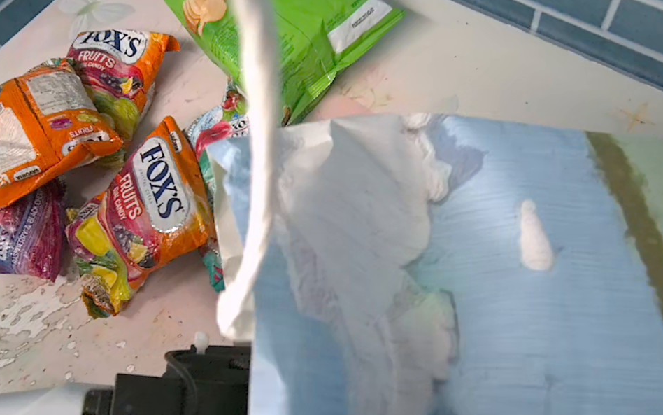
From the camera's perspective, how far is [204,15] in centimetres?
45.0

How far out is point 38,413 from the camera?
139mm

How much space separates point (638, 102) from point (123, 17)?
0.558m

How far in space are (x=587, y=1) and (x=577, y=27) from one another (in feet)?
0.081

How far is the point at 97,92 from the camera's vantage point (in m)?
0.482

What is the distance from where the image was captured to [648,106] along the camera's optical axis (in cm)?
42.5

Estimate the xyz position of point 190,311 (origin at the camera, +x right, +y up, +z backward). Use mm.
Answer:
(-122, -86, -396)

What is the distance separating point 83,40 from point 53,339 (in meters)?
0.301

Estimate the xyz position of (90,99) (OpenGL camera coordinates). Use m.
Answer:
(-0.233, 0.093, -0.465)

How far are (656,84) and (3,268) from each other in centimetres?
60.6

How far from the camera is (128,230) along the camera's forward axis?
37.6cm

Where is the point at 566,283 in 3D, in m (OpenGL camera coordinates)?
(0.057, -0.018, -0.117)

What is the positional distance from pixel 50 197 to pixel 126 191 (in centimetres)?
10.2

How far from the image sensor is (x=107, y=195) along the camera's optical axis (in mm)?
401

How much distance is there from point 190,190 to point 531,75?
319 millimetres

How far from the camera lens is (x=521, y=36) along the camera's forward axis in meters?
0.486

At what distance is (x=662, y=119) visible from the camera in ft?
1.368

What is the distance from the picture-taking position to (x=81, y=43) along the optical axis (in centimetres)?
52.3
